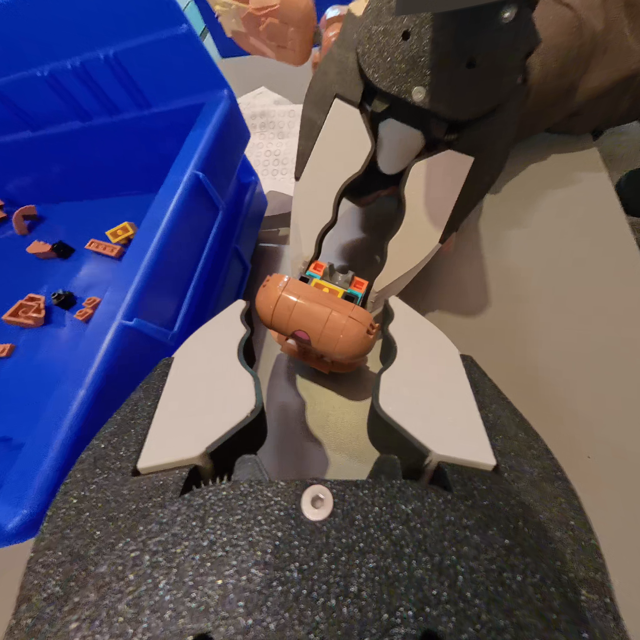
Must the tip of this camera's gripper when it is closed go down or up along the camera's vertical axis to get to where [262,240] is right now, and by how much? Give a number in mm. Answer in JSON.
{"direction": "up", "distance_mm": 61}

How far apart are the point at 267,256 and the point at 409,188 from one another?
0.433ft

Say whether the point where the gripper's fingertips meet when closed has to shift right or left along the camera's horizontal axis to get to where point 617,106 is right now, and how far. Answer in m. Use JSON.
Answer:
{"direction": "right", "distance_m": 0.233}

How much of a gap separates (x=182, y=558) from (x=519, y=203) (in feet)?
0.928

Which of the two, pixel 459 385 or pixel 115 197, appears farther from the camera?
pixel 115 197

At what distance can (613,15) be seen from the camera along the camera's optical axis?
0.173m

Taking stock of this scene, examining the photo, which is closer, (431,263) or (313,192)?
(313,192)

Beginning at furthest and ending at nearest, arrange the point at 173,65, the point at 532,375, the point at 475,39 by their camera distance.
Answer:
the point at 532,375 → the point at 173,65 → the point at 475,39

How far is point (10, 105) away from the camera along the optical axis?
0.171m

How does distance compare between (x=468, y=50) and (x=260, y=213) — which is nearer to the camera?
(x=468, y=50)

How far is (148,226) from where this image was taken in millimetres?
113

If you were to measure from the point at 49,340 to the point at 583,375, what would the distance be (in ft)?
1.074

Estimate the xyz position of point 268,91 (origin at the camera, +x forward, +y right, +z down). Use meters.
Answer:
(0.321, -0.062, -0.273)

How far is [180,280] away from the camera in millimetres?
119

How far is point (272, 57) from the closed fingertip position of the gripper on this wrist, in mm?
262

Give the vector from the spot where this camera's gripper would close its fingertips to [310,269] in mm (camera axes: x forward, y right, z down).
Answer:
(1, -4, -18)

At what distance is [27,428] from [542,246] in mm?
345

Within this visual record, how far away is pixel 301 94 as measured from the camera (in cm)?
32.0

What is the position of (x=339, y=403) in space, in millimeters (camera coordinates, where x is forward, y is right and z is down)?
(173, 13, 53)

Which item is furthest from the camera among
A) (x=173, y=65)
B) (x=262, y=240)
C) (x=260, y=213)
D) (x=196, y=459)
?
(x=262, y=240)

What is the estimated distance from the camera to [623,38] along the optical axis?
0.178 m

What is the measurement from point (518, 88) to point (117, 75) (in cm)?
20.2

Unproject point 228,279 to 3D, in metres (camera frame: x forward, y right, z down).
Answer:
(0.171, -0.058, -0.026)

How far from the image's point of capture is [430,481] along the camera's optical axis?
0.065 metres

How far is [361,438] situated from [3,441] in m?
0.189

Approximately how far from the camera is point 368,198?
0.630 feet

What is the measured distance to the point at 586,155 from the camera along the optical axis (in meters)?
0.225
